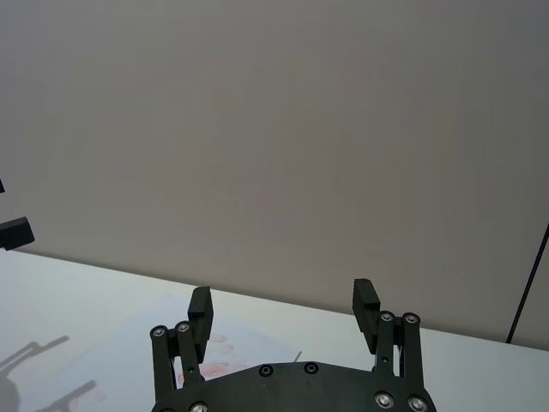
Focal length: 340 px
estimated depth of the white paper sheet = 0.349 meters
